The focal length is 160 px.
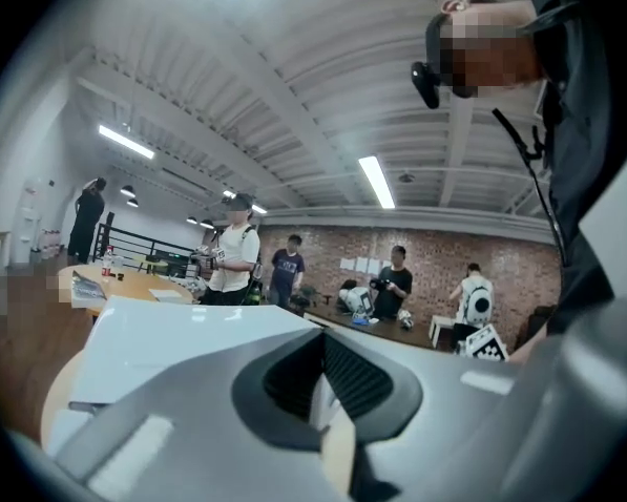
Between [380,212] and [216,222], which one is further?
[216,222]

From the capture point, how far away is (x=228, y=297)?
116.1 centimetres

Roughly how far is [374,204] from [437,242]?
4.898 feet

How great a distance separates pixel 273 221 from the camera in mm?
4626

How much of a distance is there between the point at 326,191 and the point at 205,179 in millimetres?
3055

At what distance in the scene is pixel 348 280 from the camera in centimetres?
296.6

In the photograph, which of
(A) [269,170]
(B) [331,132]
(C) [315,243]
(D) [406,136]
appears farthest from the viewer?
(C) [315,243]

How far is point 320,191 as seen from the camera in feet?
10.870

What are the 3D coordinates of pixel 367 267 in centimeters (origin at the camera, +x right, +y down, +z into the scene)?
(103.6, 31.5, 296.7)

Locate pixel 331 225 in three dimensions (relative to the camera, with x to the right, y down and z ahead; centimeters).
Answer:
(40.9, -59.6, 360.6)

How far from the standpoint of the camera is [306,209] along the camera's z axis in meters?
3.457

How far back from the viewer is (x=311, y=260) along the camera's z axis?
3.653 meters

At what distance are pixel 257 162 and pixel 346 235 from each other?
7.492 feet

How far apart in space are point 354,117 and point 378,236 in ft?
7.052

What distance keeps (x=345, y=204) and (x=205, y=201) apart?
4.086m

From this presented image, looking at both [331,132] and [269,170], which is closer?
[331,132]

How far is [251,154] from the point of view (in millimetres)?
2434

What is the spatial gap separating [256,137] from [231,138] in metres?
0.459

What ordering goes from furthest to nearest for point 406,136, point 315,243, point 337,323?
1. point 315,243
2. point 406,136
3. point 337,323

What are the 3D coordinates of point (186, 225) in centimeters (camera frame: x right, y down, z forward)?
(-393.6, -79.8, 416.2)

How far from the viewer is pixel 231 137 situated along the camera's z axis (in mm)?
2015

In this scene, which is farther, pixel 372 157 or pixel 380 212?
pixel 380 212

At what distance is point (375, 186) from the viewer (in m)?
1.763
